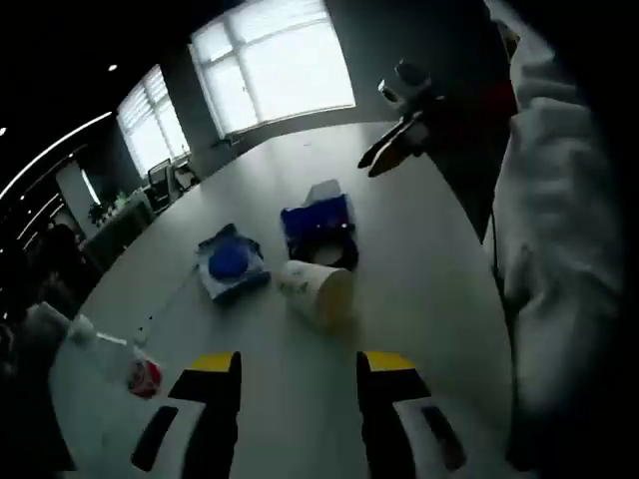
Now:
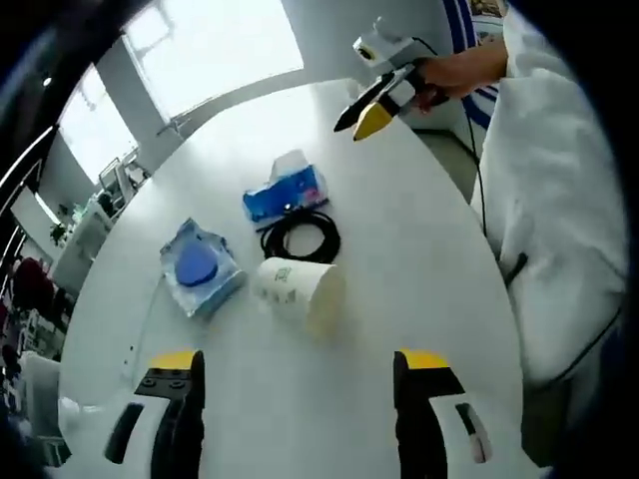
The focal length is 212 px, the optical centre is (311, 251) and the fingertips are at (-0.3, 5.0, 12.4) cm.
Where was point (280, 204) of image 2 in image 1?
[312, 223]
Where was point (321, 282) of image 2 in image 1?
[330, 281]
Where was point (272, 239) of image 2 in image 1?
[299, 249]
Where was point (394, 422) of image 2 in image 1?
[361, 425]
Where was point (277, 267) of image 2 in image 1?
[294, 267]
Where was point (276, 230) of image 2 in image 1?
[304, 243]
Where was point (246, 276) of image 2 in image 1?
[271, 275]
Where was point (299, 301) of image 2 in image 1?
[308, 293]
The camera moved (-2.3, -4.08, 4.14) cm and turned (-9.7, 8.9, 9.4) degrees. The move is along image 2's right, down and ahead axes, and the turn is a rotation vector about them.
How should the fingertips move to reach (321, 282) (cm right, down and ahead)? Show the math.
Match in image 1: (330, 281)
Lens distortion: small
Corrected for the turn = (330, 281) rotated by (9.7, -8.9, -9.4) degrees = (299, 244)
Disparity in y = 244 - 282 = -38 px
Pixels from centre = 244 - 251 = -7 px
Depth = (focal length · move down - pixels from centre · move ahead) / disparity = (212 · (-4.08) - (-7) · 4.14) / (-38) = (-864.96 - (-28.98)) / (-38) = -835.98 / (-38) = 22.0 cm
Right of the camera = (x - centre x) · depth / focal length = (321 - 311) · 22.0 / 212 = 1.0 cm
Down from the camera = (y - centre y) · depth / focal length = (282 - 251) · 22.0 / 212 = 3.2 cm
From the fingertips = (right, down, depth) - fingertips = (1.0, 3.2, 22.0) - (-0.3, 5.0, 12.4) = (1.3, -1.8, 9.6) cm
Between the fingers? no
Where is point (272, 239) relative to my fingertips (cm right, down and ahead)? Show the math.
Match in image 1: (299, 249)
Lens distortion: small
Corrected for the turn = (299, 249) rotated by (9.7, -8.9, -9.4) degrees = (262, 217)
Disparity in y = 217 - 239 = -22 px
Pixels from centre = 217 - 251 = -34 px
Depth = (focal length · move down - pixels from centre · move ahead) / disparity = (212 · (-4.08) - (-34) · 4.14) / (-22) = (-864.96 - (-140.76)) / (-22) = -724.2 / (-22) = 32.9 cm
Right of the camera ≈ -6.2 cm
Down from the camera ≈ -1.9 cm
From the fingertips = (right, down, depth) - fingertips = (-6.2, -1.9, 32.9) - (-0.3, 5.0, 12.4) = (-5.9, -6.9, 20.5) cm
Between the fingers? no
